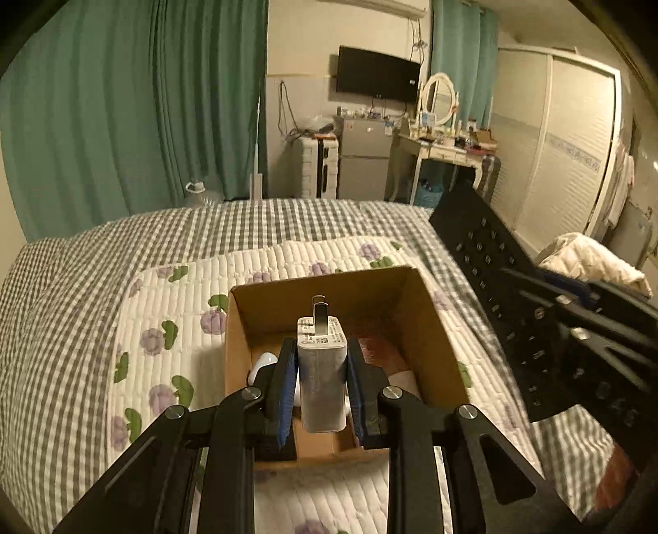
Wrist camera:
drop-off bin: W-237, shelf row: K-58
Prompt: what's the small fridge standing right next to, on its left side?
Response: a white suitcase

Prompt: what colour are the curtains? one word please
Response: green

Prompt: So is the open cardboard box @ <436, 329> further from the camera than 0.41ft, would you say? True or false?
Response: True.

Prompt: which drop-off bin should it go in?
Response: it should go in bin W-237.

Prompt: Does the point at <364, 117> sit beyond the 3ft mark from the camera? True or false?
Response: True.

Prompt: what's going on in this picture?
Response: a black gripper is holding a white plug-like block over an open cardboard box on a bed, with a tv, a mini fridge, a vanity table and a wardrobe in the background.

